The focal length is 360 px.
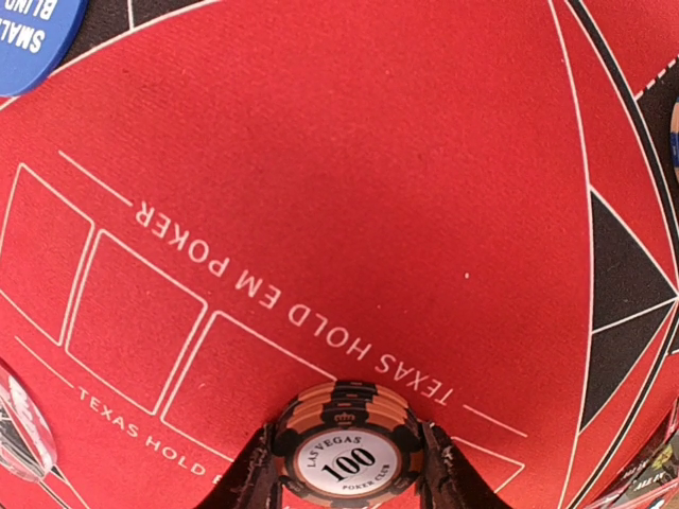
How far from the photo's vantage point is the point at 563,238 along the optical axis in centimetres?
7.9

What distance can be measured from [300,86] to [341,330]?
56mm

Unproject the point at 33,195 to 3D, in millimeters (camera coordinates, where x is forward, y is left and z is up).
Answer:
(74, 88, 16)

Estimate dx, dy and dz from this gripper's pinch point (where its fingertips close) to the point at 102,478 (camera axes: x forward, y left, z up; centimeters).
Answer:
(0.7, 9.7, -3.4)

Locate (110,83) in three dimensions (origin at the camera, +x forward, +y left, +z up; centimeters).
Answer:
(6.9, 5.7, 4.1)

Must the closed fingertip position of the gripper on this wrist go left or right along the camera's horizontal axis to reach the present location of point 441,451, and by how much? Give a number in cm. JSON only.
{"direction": "right", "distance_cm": 2.1}

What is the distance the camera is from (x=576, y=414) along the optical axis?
0.302ft

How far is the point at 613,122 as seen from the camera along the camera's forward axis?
72mm

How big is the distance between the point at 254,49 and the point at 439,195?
52 mm

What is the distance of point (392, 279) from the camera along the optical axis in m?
0.081

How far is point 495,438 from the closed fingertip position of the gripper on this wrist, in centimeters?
4.4

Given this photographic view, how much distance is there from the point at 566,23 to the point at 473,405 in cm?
10.5

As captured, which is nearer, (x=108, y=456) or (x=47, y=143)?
(x=47, y=143)

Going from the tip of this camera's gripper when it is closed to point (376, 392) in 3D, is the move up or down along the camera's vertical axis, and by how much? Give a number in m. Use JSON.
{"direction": "up", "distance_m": 0.020}

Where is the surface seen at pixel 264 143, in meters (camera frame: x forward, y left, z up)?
(0.073, 0.017, 0.023)

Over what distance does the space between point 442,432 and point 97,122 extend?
116 mm

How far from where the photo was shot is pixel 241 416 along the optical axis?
8.9cm

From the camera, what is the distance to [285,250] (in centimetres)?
7.9

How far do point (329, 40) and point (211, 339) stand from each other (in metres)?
0.075

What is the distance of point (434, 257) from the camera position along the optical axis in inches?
3.13

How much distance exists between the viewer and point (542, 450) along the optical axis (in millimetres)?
95

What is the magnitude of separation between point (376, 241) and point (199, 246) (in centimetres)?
4.0

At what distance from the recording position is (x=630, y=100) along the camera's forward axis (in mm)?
70

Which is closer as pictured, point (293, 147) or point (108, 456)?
point (293, 147)
